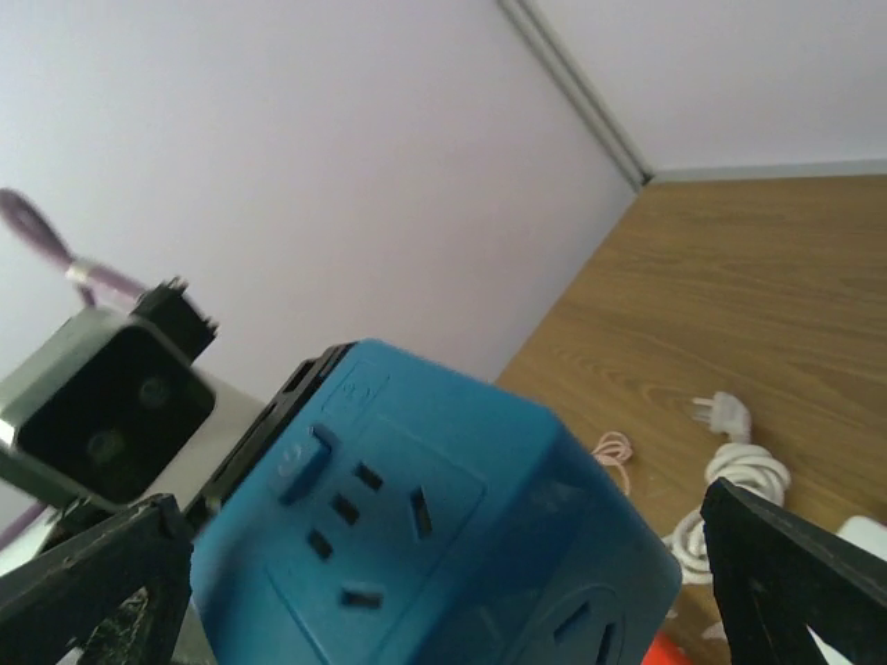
(1) In the camera view, does sliding the plug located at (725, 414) toward the blue power strip mean moving it left or right?
Solution: left
(2) Is it false that the plug sits right of the photo's centre?
Solution: no
